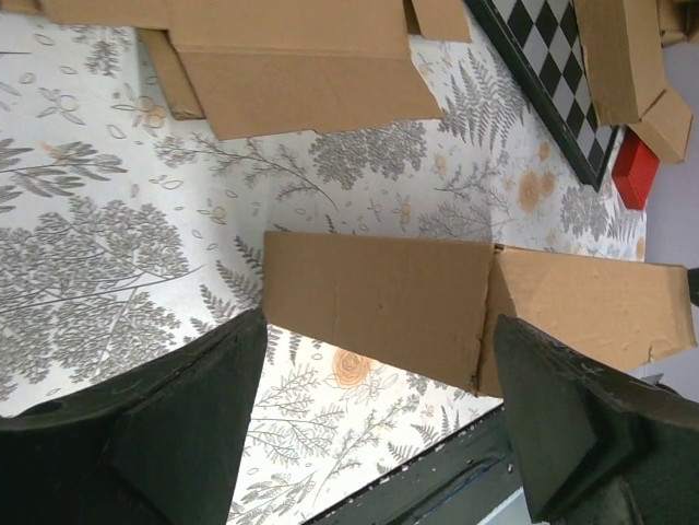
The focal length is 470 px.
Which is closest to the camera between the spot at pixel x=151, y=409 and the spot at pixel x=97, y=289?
spot at pixel x=151, y=409
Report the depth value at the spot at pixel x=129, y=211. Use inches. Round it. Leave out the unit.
11
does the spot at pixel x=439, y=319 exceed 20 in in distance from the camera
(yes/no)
no
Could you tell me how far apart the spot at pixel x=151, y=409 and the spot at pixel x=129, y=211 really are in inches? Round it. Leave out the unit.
8
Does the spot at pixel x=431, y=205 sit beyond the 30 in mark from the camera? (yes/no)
no
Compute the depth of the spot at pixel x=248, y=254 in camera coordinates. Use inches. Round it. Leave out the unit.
12
